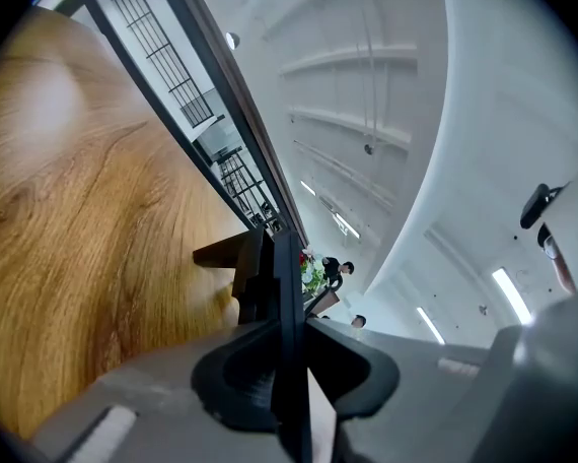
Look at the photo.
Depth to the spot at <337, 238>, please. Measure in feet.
16.8ft
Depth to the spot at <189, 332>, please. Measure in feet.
0.3ft
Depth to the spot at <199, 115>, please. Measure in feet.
10.7ft
